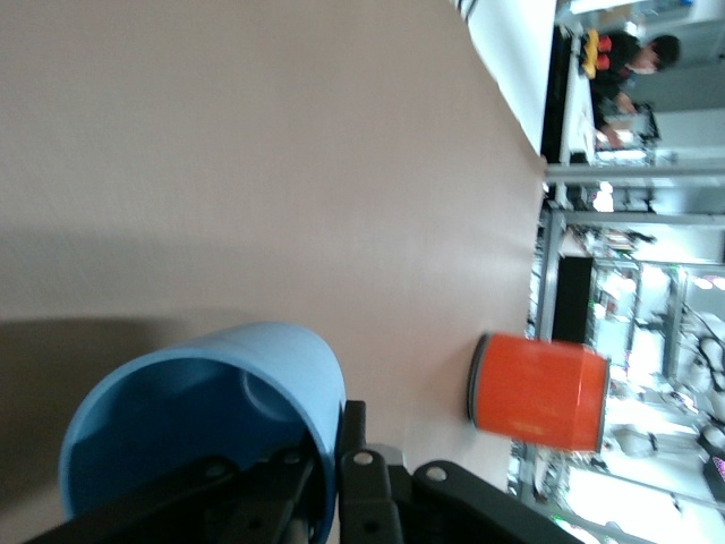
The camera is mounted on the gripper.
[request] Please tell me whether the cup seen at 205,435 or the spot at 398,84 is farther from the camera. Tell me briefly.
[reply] It's the spot at 398,84.
